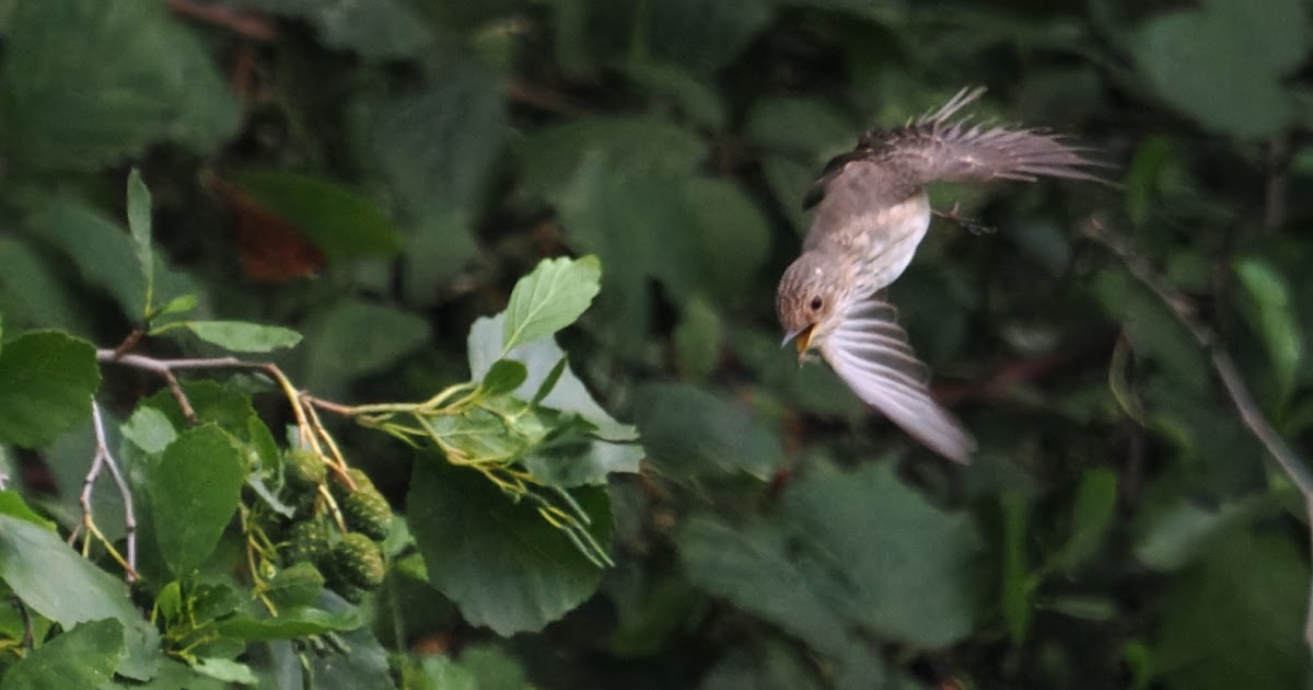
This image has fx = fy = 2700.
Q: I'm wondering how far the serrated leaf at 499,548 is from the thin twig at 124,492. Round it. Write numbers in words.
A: Eleven centimetres
